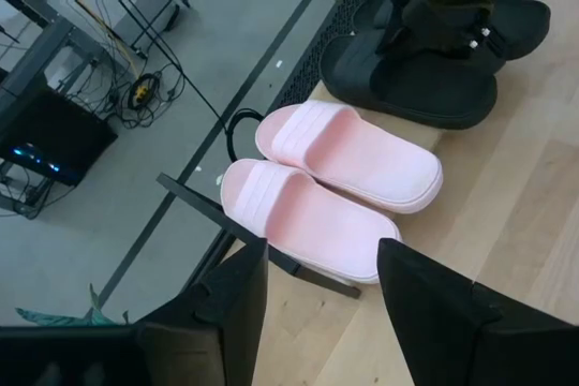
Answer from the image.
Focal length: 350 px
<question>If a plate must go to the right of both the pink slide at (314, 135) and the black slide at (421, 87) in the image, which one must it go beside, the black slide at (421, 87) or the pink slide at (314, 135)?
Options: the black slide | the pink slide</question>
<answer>the black slide</answer>
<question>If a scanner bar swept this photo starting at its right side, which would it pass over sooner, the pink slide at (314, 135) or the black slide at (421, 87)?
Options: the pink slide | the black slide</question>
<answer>the black slide</answer>
